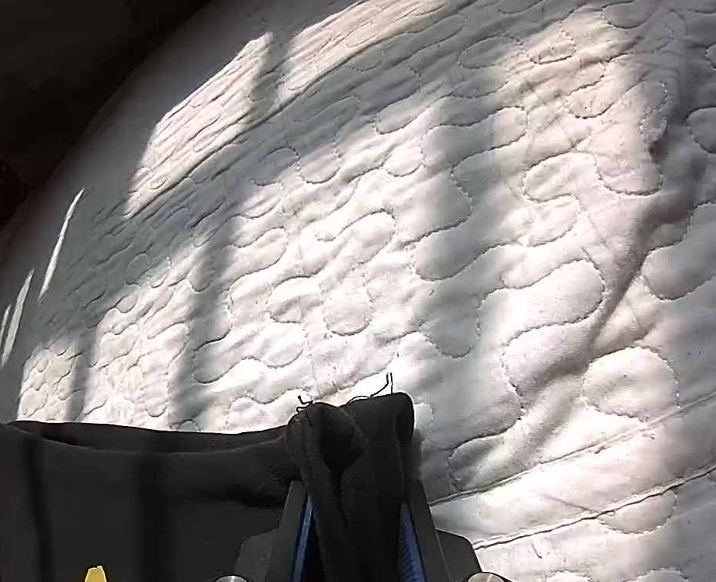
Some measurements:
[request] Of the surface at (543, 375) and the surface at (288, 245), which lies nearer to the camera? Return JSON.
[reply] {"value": "surface at (543, 375)"}
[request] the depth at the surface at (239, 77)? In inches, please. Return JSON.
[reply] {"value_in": 9.7}
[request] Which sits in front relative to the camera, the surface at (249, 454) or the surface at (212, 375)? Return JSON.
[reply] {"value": "surface at (249, 454)"}
